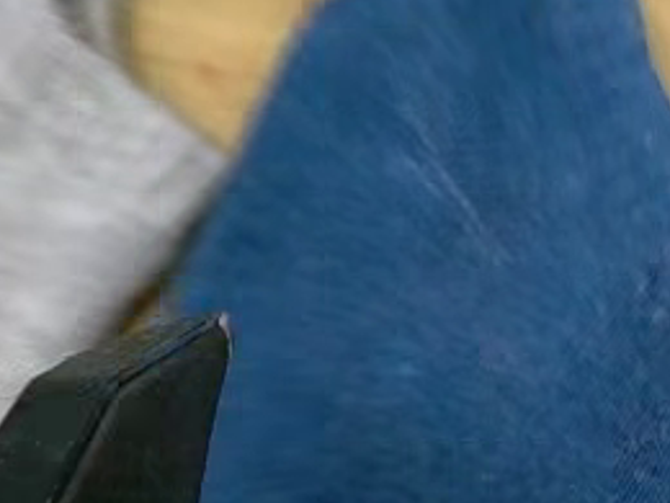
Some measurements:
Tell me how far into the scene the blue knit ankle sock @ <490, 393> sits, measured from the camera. 0.129 m.
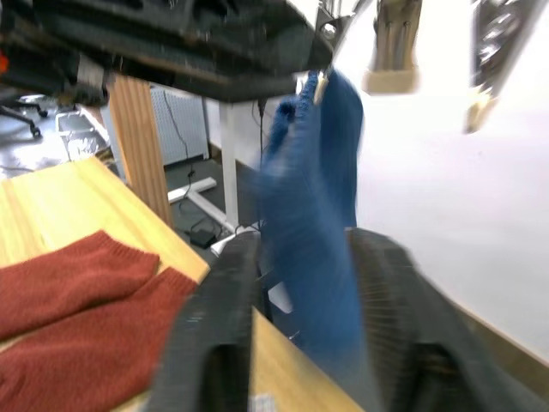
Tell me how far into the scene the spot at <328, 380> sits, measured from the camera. 0.220 m.
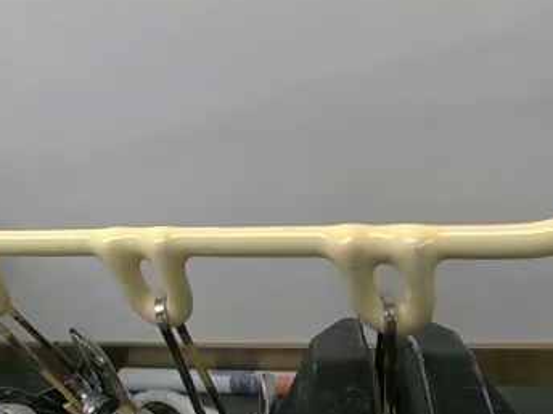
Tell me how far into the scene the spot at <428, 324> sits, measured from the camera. 0.093 m.
